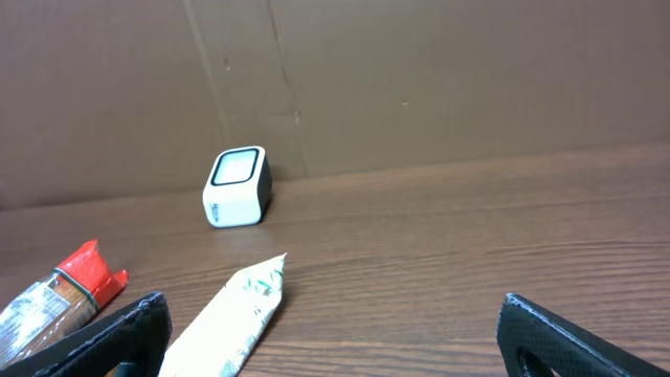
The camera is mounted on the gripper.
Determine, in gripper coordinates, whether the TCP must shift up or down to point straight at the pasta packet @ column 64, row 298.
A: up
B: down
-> B
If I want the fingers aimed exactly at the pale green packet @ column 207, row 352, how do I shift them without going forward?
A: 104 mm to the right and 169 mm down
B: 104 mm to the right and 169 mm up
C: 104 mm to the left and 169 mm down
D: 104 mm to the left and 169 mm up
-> C
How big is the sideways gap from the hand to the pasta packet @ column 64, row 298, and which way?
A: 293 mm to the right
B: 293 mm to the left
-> B
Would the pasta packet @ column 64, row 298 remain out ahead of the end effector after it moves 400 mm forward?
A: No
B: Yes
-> A
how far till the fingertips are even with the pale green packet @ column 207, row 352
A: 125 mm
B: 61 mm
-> A
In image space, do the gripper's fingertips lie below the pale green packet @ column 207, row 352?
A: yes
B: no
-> B
